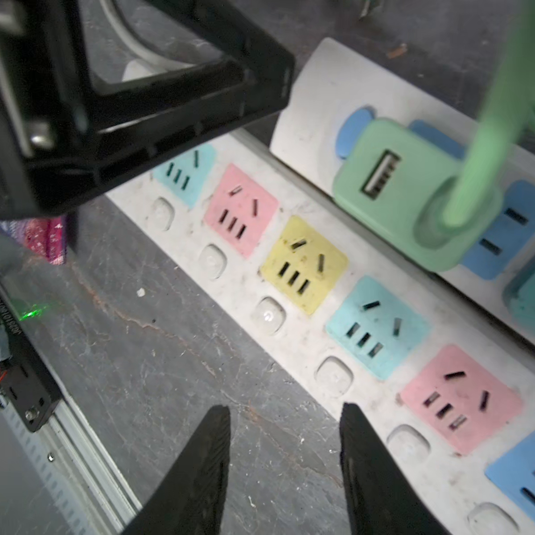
1. How should I move, left or right, to get my gripper in line with the mint green plug near <395, 181>?
right
2. How far do you have to raise or lower the gripper, in its own frame, to point straight at the mint green plug near <395, 181> (millimeters)? Digits only. Use signs: + is down.
-69
3. How far away from the viewer does the mint green plug near <395, 181> sit (millimeters)? Digits only.
81
